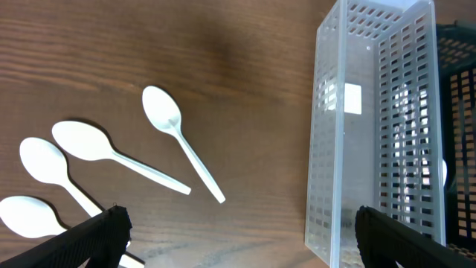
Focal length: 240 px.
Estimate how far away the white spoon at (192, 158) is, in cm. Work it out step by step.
Actual span ≈ 17.3 cm
Edge pixels: (146, 88), (222, 202)
Span in pixels = √((222 - 146)² + (202 - 88)²) = 137 px
Distance from the camera = focal length · actual span / span in pixels = 240 · 17.3 / 137 = 30.3 cm
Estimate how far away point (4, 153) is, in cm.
26.8
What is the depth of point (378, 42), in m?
0.38
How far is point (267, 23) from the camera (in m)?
0.36
